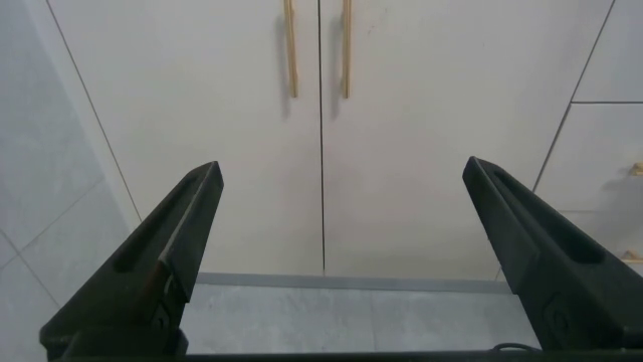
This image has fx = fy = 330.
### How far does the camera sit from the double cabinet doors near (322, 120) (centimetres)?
Approximately 57.5 centimetres

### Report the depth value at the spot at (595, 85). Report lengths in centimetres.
Approximately 52.1 centimetres

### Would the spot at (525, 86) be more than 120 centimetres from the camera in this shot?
No

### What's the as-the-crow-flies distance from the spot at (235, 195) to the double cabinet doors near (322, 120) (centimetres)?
Approximately 24.6 centimetres

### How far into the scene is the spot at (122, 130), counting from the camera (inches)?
Approximately 23.8 inches

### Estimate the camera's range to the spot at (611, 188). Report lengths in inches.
Approximately 24.8 inches

